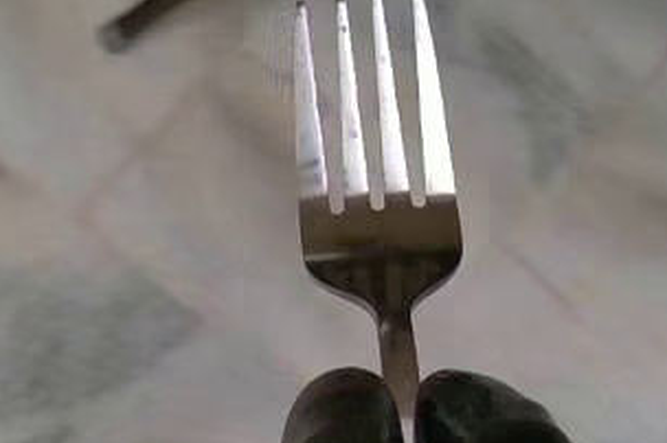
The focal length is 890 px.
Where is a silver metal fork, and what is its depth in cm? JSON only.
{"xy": [380, 233], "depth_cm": 12.2}
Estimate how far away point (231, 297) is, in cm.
72.6
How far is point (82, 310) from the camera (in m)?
0.725
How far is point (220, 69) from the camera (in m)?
0.793
